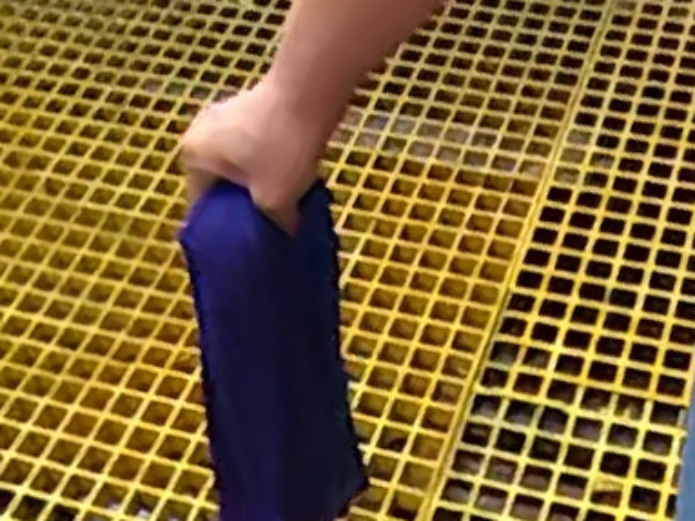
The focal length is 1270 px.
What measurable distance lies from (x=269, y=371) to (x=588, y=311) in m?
0.87

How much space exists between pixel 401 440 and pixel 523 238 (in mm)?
355

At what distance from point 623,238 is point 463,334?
265 mm

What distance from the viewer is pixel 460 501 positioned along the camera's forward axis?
54.22 inches

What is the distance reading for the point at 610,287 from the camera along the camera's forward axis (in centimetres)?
156.7

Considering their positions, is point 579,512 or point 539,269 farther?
point 539,269

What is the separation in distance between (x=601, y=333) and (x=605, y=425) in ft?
0.45

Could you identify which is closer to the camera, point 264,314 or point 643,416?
point 264,314

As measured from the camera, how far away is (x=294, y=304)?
0.76 metres

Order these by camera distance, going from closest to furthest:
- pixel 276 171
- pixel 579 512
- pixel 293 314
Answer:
pixel 276 171
pixel 293 314
pixel 579 512

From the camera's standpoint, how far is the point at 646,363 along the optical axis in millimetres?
1481

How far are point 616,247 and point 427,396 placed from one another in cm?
33.6

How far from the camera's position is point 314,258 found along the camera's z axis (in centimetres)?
76.2

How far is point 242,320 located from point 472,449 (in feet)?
2.50

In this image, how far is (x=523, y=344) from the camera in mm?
1527

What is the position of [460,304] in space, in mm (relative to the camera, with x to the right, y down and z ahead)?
(140, 54, 1575)

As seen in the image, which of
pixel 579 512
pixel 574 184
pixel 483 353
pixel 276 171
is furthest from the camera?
pixel 574 184

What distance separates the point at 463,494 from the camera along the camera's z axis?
138.3 centimetres

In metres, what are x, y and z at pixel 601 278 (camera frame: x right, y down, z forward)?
(0.318, 0.023, 1.574)

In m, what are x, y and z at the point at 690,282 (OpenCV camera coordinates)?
(0.428, 0.027, 1.563)

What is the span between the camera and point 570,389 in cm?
147.1

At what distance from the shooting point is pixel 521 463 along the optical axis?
140.6 centimetres

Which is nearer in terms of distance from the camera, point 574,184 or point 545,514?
point 545,514
